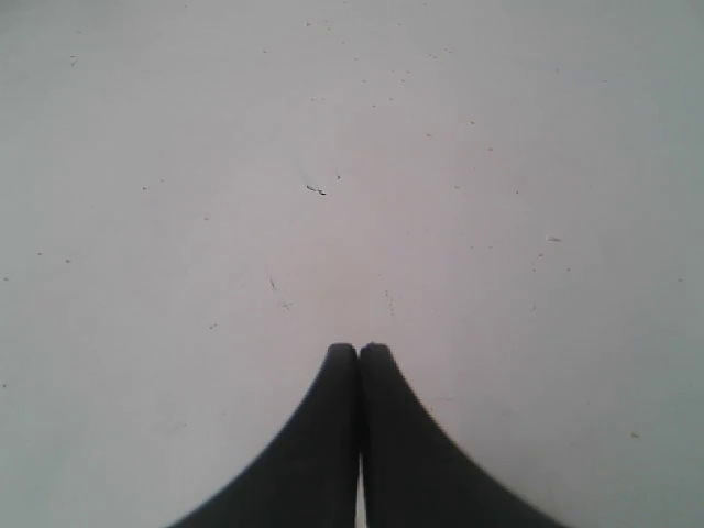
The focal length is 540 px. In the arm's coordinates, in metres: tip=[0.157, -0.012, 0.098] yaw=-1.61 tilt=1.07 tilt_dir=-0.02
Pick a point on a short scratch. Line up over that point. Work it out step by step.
Short scratch: pixel (317, 190)
Spot straight below the gripper: (363, 518)
Error right in the picture ≈ -0.024 m
Error up in the picture ≈ 0.175 m
Picture right, in the arm's axes = (cos(yaw), sin(yaw)) = (cos(-1.61), sin(-1.61)) = (-0.039, -0.999)
Picture up, in the arm's axes = (-sin(yaw), cos(yaw)) = (0.999, -0.039)
Move = error right * picture right + error up * picture up = -0.024 * (-0.039, -0.999) + 0.175 * (0.999, -0.039) = (0.176, 0.017) m
Target = tip + move = (0.157, -0.012) + (0.176, 0.017) = (0.333, 0.005) m
Distance to move = sqrt(0.176^2 + 0.017^2) = 0.177 m
Lined up before moving (within 0.02 m)? 0.177 >= 0.02, so no
